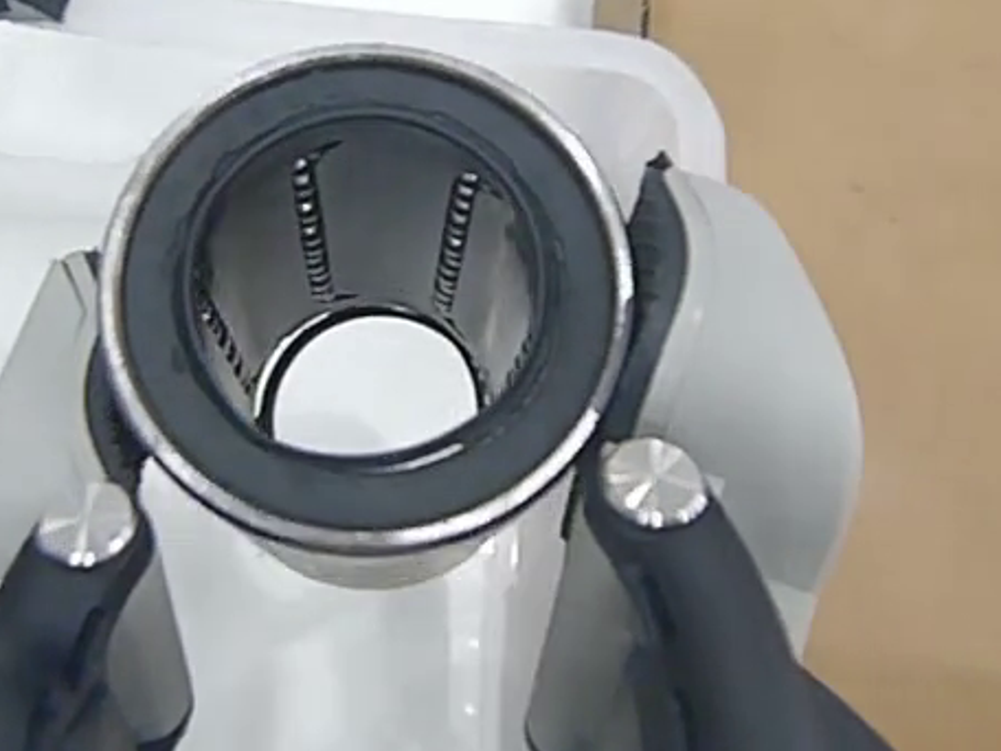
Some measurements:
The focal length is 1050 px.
breadth of the cylindrical bearing: 2 inches
